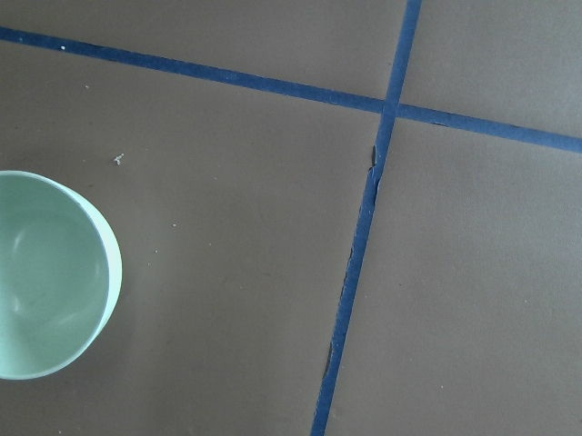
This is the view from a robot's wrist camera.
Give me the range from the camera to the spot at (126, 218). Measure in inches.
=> Close to 12.4 in.
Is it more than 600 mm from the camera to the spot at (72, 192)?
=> no
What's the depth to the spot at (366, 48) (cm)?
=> 29.9 cm.
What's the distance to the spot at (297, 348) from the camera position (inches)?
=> Somewhere near 12.2 in.
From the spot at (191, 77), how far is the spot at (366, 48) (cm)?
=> I get 12.8 cm.
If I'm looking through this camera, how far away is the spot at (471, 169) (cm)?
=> About 29.7 cm.
